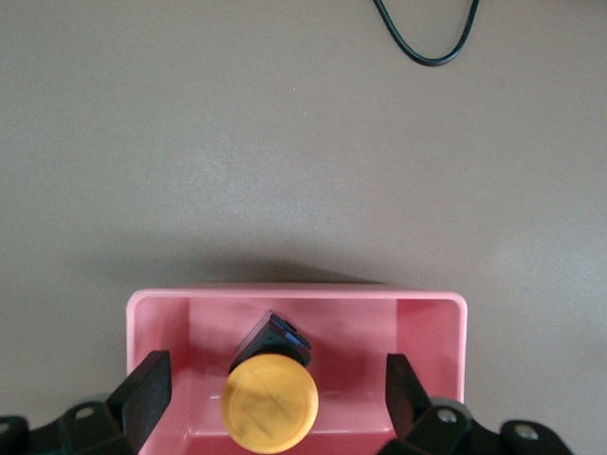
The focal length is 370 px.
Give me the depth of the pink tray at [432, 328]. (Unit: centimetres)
19 centimeters.
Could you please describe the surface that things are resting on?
They are on a plain, smooth, greyish-beige surface with a slight sheen.
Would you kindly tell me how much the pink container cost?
I'm sorry, but the photo doesn't show what the pink container cost.
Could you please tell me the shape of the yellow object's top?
Round, like a disc
